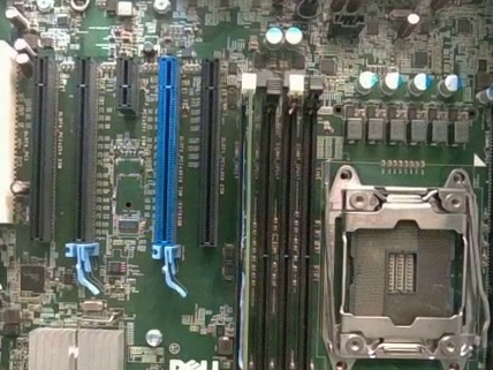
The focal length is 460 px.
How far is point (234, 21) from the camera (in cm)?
22.6
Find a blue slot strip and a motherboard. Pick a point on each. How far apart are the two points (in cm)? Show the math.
Blue slot strip: pixel (166, 251), depth ≈ 21.2 cm
Motherboard: pixel (271, 178), depth ≈ 22.5 cm
Difference across the image ≈ 6.2 cm
Depth difference = 22.5 - 21.2 = 1.3 cm
Total distance = √(difference across the image² + depth difference²) = √(6.2² + 1.3²) = 6.3 cm
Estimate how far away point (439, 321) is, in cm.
22.1
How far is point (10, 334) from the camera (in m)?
0.227
